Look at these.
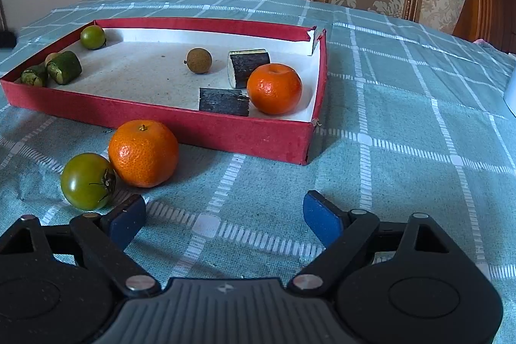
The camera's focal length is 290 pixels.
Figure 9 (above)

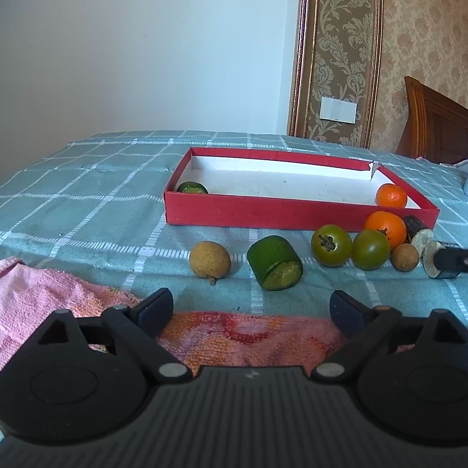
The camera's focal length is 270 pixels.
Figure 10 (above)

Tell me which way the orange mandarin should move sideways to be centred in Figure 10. left
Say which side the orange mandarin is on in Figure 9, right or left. left
